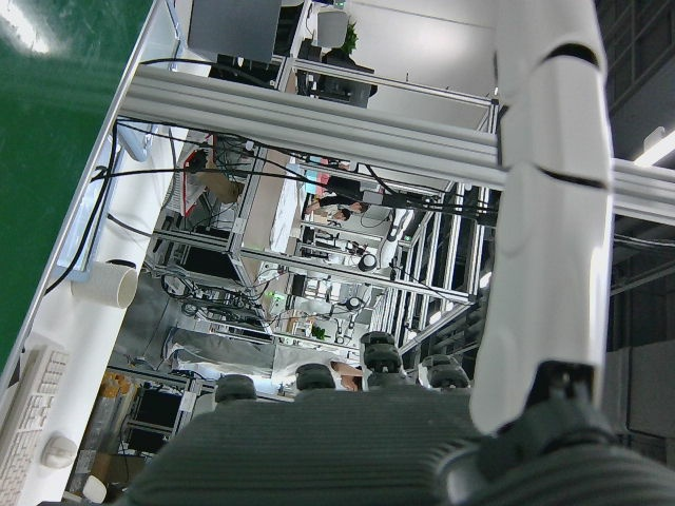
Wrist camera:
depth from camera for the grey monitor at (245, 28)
1215 millimeters
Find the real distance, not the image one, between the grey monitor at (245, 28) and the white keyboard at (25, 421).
978 millimeters
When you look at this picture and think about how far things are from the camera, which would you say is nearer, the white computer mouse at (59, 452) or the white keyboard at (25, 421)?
the white keyboard
